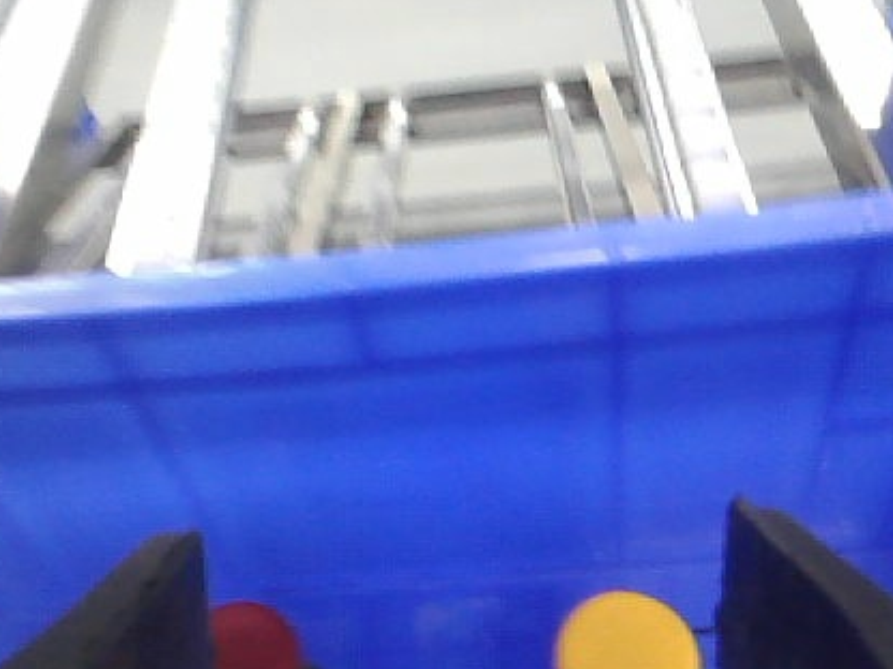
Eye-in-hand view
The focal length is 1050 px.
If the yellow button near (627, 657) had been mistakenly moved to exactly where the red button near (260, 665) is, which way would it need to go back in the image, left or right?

right

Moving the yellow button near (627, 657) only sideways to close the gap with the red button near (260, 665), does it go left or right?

left

